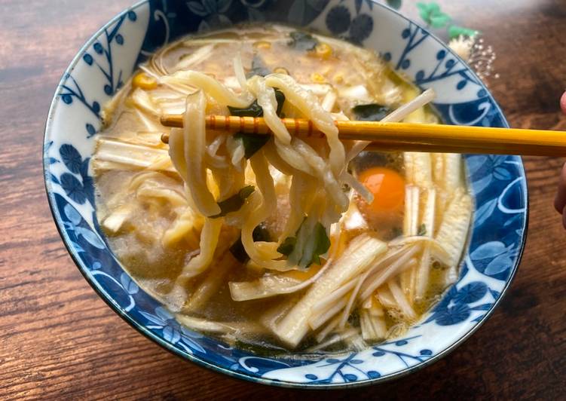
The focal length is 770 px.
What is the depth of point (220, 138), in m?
0.263
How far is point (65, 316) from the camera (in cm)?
30.5
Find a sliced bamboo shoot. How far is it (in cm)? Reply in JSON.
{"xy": [328, 286], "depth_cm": 31.4}
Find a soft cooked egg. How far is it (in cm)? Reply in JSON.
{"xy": [383, 197], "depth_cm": 35.4}
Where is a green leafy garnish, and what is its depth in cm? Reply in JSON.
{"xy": [306, 245], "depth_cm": 28.5}
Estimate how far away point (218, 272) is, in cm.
31.5
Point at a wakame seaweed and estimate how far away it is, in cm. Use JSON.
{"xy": [255, 111], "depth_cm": 26.3}
